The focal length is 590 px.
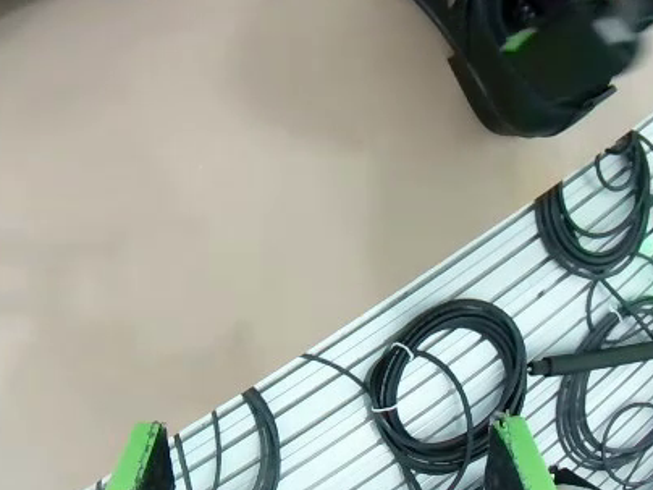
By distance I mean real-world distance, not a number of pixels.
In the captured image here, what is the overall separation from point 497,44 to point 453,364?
354mm

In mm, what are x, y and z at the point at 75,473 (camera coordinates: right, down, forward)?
(-171, 154, 351)

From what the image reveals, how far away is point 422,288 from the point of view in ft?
1.857

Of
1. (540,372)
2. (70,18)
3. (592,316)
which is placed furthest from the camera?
(592,316)

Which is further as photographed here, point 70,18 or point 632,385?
point 632,385

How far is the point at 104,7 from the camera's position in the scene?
329 millimetres

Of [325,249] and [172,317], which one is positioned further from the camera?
[325,249]

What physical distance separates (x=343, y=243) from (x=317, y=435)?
9.76 inches

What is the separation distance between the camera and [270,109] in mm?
366

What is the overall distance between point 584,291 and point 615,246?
0.219 feet

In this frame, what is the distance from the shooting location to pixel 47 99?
325 mm

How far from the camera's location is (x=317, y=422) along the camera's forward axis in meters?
0.550

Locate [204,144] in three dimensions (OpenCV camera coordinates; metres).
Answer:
(-0.076, -0.063, 0.356)

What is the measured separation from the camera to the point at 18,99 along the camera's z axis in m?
0.320

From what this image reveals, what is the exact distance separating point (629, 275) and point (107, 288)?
0.587m

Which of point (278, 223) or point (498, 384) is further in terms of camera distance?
point (498, 384)

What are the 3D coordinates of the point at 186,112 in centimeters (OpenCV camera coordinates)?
(-8.7, -8.3, 35.1)

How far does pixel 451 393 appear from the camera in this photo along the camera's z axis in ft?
1.922

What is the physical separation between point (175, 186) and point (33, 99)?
0.107 metres

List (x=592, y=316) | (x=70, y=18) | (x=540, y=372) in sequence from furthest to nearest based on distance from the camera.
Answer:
1. (x=592, y=316)
2. (x=540, y=372)
3. (x=70, y=18)

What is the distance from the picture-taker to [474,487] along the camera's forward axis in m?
0.601

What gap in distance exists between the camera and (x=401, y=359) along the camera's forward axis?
1.797 feet

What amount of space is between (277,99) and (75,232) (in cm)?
15.2
